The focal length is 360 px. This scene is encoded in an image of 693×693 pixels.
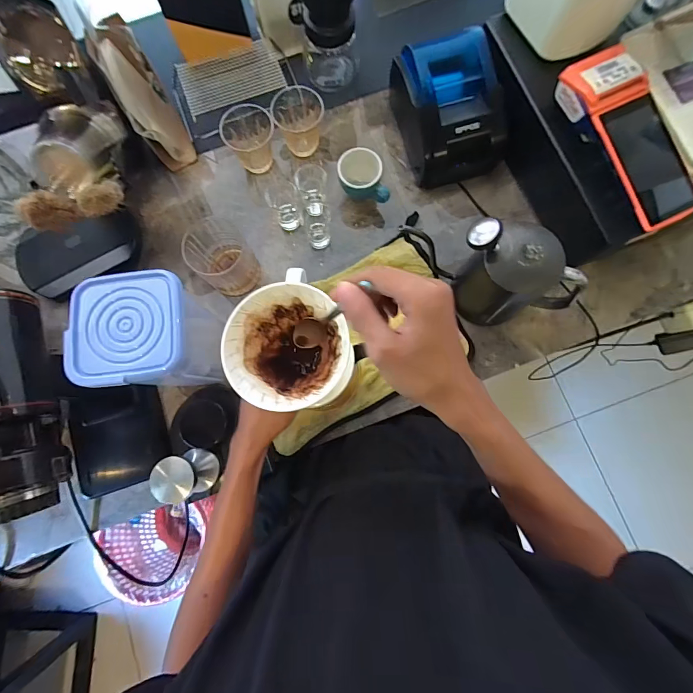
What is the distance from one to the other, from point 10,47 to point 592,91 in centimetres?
72.3

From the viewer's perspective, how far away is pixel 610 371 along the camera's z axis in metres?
1.367

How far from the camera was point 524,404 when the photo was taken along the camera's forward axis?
1.610 metres

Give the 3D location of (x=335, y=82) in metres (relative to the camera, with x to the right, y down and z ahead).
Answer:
(-0.019, -0.450, 0.608)

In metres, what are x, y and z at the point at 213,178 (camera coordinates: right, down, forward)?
(-0.221, -0.279, 0.590)

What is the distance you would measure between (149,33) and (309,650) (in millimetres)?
880

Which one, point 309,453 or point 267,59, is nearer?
point 309,453

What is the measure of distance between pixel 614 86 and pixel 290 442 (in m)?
0.585

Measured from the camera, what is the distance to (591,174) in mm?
453

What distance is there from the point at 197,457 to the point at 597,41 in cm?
75.7

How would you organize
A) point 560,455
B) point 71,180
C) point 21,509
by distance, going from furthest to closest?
point 560,455 → point 71,180 → point 21,509

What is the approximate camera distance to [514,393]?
1.635 metres

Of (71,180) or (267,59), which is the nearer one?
(71,180)

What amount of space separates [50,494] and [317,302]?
1.024 ft

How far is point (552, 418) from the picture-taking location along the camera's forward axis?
1513 mm

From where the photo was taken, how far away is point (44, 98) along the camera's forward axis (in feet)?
1.611

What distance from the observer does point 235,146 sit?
540mm

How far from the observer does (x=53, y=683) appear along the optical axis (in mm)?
1288

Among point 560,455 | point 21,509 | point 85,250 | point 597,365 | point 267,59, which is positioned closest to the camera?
point 21,509

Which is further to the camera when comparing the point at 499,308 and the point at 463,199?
the point at 463,199

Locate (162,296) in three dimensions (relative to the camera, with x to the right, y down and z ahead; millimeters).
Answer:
(-177, -48, 343)

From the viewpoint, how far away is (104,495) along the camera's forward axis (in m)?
0.488

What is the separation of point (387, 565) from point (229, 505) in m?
0.179
